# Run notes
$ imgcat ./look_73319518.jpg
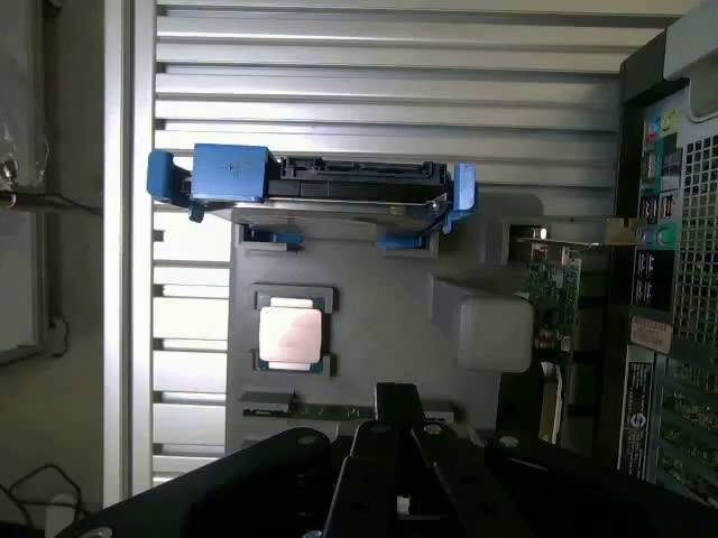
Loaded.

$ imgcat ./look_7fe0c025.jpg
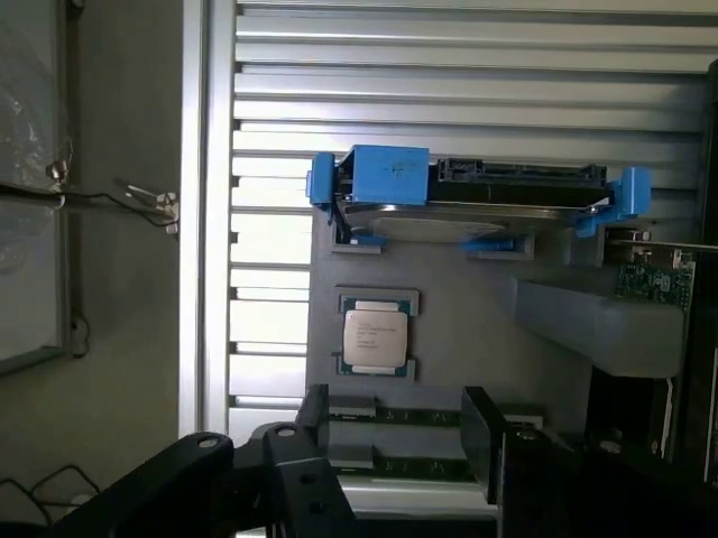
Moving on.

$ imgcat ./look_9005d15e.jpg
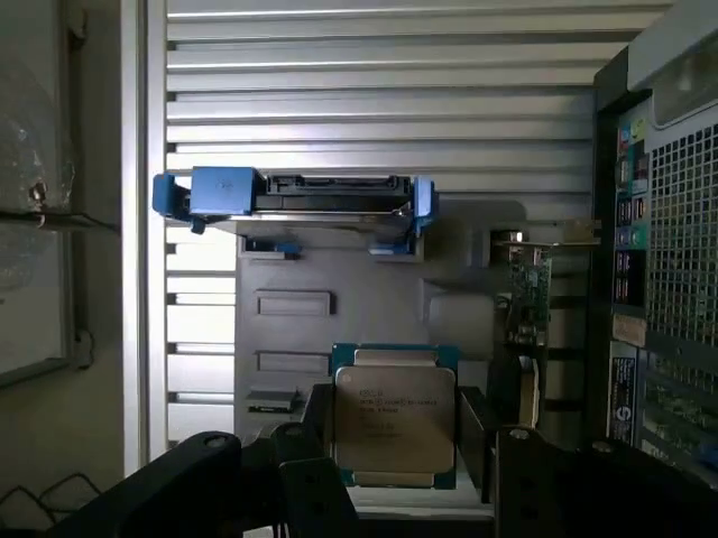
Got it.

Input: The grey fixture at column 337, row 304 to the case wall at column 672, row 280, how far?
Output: approximately 0.213 m
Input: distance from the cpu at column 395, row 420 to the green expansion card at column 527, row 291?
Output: approximately 0.164 m
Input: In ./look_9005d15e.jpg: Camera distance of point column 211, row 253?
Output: approximately 0.348 m
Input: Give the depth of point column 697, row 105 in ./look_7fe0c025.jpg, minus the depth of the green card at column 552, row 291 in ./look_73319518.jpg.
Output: 0.051 m
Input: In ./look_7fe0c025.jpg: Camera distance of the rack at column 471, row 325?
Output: approximately 0.307 m
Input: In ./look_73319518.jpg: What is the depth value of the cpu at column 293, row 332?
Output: approximately 0.299 m
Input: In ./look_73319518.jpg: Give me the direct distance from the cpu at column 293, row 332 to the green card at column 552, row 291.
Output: approximately 0.165 m
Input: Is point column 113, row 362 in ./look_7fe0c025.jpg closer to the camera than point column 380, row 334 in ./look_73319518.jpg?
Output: no
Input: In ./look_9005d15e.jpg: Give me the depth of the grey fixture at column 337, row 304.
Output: approximately 0.334 m
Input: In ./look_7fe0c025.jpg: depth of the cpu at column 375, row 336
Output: approximately 0.296 m
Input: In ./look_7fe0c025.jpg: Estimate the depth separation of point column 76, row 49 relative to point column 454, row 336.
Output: approximately 0.795 m
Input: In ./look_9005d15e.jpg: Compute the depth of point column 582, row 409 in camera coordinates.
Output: approximately 0.323 m
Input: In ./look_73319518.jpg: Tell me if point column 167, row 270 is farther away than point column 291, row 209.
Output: yes
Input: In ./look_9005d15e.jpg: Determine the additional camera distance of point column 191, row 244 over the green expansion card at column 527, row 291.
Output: approximately 0.080 m
